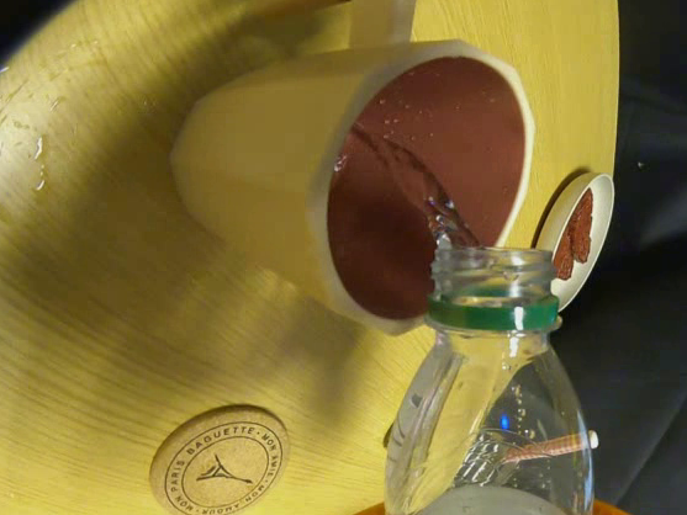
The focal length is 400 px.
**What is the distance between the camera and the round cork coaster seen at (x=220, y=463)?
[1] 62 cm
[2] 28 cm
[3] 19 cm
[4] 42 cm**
[3] 19 cm

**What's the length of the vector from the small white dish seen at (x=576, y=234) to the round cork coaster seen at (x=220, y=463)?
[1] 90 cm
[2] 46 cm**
[2] 46 cm

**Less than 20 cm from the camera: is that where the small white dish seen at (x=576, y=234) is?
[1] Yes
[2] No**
[2] No

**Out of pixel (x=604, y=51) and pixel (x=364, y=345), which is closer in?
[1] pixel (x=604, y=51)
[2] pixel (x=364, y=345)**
[2] pixel (x=364, y=345)

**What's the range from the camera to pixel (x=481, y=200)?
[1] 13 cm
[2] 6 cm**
[1] 13 cm

